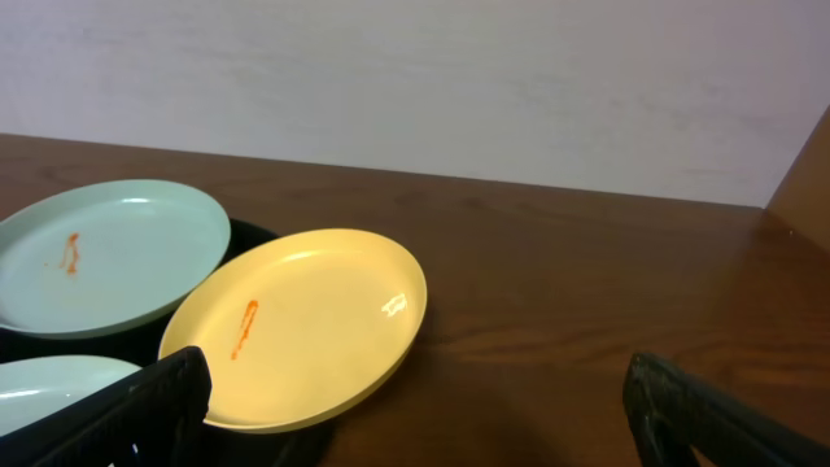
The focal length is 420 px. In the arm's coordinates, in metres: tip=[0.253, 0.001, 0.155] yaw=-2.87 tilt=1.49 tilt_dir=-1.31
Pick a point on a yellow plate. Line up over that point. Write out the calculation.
Yellow plate: at (301, 318)
Going straight down, the gripper lands: below the picture
Gap right in the picture ~ -0.077 m
Gap up in the picture ~ 0.183 m
Picture right, in the arm's axes = (cos(yaw), sin(yaw)) = (cos(-2.87), sin(-2.87)) = (-0.963, -0.268)
Picture up, in the arm's axes = (-sin(yaw), cos(yaw)) = (0.268, -0.963)
Move = gap right * picture right + gap up * picture up = -0.077 * (-0.963, -0.268) + 0.183 * (0.268, -0.963) = (0.123, -0.156) m
New position = tip + move = (0.253, 0.001) + (0.123, -0.156) = (0.376, -0.155) m
Length of the move = sqrt(0.123**2 + (-0.156)**2) = 0.199 m
Lined up to begin with (within 0.02 m)? 0.199 >= 0.02, so no
